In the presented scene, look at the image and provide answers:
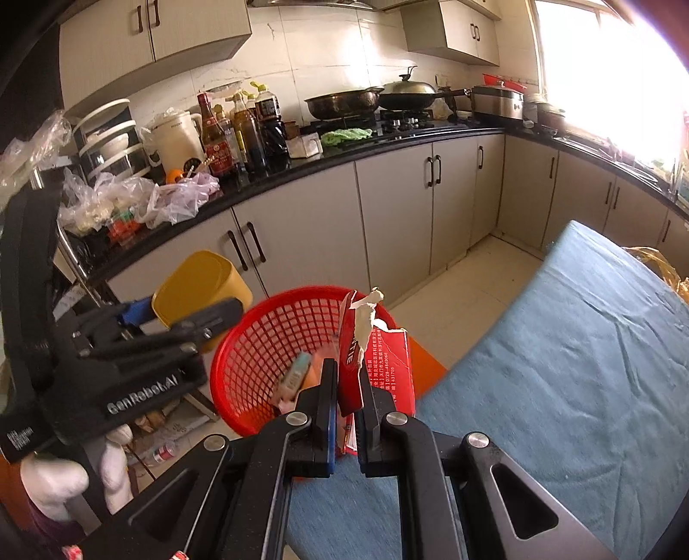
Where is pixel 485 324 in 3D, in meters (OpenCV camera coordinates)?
(0.687, 0.129, 1.098)

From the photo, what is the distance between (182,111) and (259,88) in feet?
0.863

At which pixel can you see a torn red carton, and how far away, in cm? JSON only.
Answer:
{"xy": [375, 362], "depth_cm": 12.5}

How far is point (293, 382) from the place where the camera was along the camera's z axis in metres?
0.314

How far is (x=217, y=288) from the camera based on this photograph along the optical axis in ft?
0.499

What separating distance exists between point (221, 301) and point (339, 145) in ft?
2.522

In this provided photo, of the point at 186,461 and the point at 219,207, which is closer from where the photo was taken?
the point at 186,461

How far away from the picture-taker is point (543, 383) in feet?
0.609

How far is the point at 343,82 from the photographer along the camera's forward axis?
1021mm

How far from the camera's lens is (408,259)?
1135mm

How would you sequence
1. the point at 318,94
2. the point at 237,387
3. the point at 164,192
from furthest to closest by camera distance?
the point at 318,94 > the point at 164,192 > the point at 237,387

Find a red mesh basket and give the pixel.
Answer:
(276, 340)

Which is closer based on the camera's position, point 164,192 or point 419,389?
point 419,389

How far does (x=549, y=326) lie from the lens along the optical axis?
0.229 m

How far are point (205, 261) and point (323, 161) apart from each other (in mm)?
610

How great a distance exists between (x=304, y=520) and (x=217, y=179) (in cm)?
74.3

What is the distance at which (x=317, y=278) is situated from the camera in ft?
2.898

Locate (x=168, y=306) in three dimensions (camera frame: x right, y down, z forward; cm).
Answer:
(-11.8, 0.7, 15.4)

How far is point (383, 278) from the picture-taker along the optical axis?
43.06 inches

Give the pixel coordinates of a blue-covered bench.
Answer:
(581,358)
